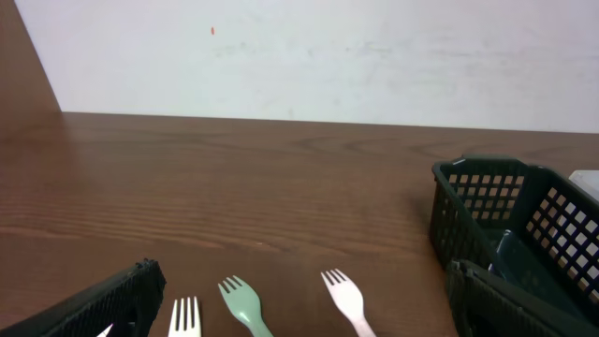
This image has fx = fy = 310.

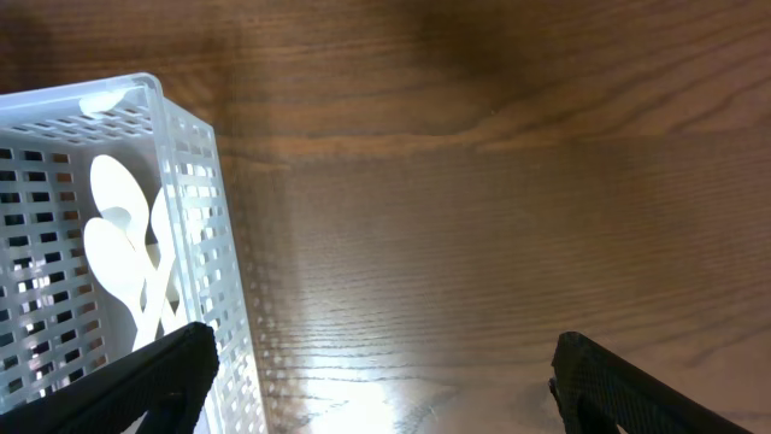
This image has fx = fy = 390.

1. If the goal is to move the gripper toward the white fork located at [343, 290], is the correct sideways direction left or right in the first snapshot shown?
right
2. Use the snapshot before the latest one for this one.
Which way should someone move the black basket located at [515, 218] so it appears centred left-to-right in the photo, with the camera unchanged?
left
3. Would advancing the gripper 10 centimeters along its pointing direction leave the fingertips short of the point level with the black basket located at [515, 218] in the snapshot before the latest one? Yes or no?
yes
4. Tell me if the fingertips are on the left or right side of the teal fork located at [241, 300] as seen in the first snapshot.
right
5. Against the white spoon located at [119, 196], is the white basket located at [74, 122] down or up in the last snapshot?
up
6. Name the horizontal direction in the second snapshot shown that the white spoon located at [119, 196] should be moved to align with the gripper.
right
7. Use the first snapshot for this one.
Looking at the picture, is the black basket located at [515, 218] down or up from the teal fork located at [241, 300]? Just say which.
up
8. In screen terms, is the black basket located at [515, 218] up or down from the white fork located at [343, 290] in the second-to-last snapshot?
up
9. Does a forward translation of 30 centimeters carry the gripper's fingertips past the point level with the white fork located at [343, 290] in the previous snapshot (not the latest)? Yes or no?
yes
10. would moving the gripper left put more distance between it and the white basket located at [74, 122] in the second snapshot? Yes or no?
no
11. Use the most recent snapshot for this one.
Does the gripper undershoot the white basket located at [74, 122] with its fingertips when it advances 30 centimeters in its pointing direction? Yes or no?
no
